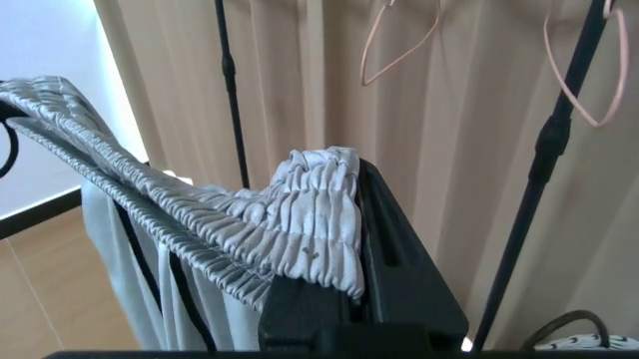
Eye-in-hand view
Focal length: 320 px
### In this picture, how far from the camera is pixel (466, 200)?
About 73.0 centimeters

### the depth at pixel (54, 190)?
About 160.6 centimeters

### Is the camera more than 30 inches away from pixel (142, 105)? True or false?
True

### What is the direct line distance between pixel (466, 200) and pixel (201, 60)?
About 82.4 centimeters

